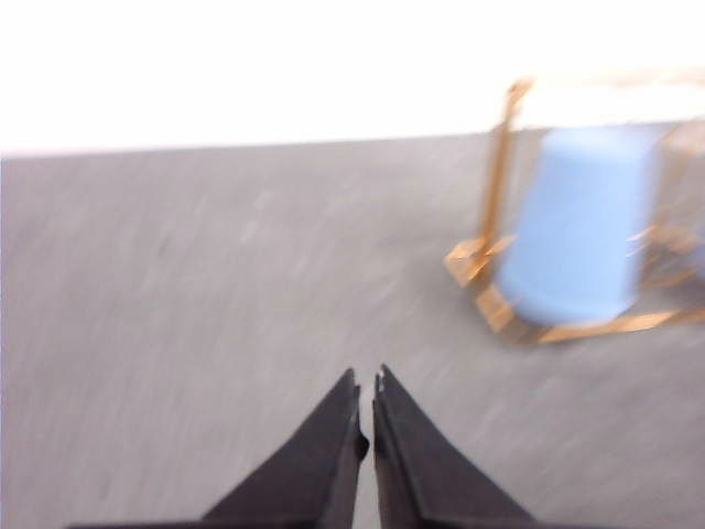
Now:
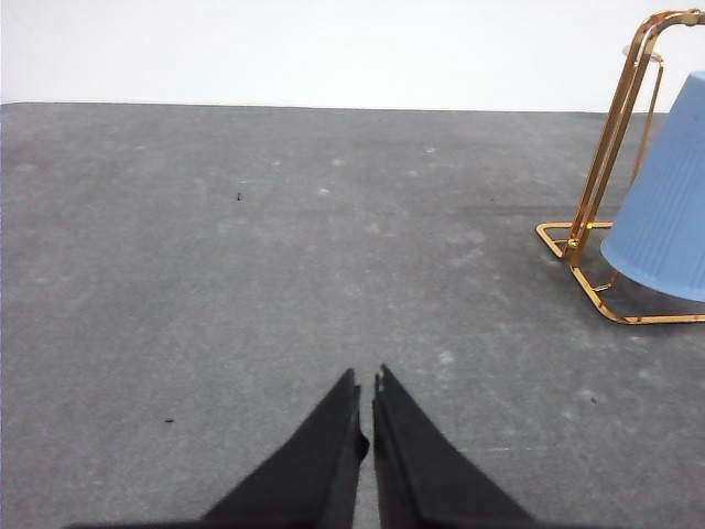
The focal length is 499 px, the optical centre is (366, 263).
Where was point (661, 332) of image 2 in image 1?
[557, 343]
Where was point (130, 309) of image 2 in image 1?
[58, 377]
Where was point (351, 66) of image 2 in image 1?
[266, 105]
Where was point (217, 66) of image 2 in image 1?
[129, 111]
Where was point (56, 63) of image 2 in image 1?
out of view
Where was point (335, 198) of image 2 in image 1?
[259, 240]
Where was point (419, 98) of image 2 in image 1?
[334, 131]
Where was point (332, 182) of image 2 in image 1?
[255, 223]
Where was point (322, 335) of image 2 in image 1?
[255, 382]
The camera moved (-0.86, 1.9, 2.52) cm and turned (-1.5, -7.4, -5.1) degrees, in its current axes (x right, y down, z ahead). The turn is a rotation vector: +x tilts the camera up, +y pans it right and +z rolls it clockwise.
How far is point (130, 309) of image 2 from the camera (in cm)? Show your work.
In image 1: (58, 377)
Lens distortion: small
Corrected for the turn = (58, 377) rotated by (1.5, 7.4, 5.1) degrees = (135, 333)
Shift in y = 333 - 309 = 24 px
Pixels from centre = 333 - 263 = 70 px
Depth = (focal length * move down - pixels from centre * move ahead) / shift = (499 * 1.9 - 70 * 2.52) / 24 = (948.1 - 176.4) / 24 = 771.7 / 24 = 32.2 cm
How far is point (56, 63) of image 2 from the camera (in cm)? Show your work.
In image 1: out of view, so can't triangulate
Depth by eye: about 64.6 cm
